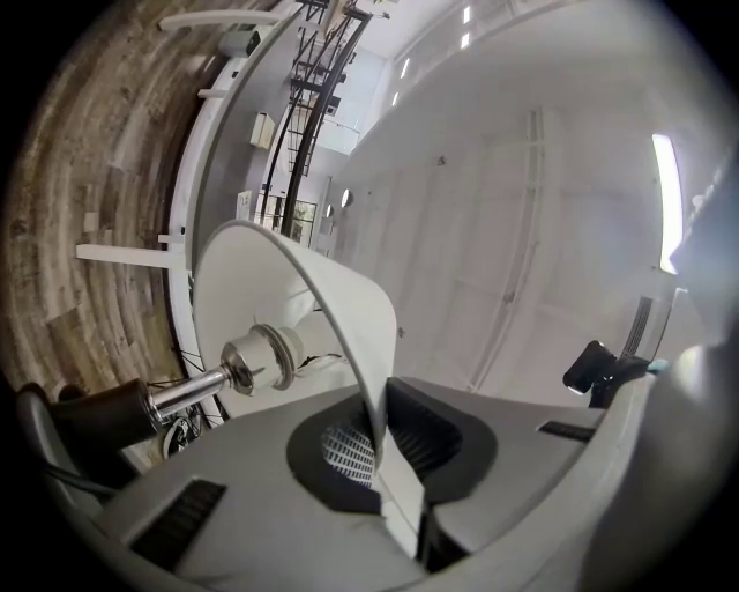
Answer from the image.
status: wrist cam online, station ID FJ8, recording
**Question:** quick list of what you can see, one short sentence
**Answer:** I can see gripper jaws, a curved shade-like piece, a metal rod with a round fitting, a wood-look floor, table legs and ceiling lights.

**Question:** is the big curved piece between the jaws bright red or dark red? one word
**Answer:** White

**Question:** What is the distance between the camera and the white socket @ <259, 357> in cm? Round it. Say it as you would aloud.
**Answer:** Twelve centimetres.

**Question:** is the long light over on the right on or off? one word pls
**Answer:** On

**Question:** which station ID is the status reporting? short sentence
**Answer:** The station ID is FJ8.

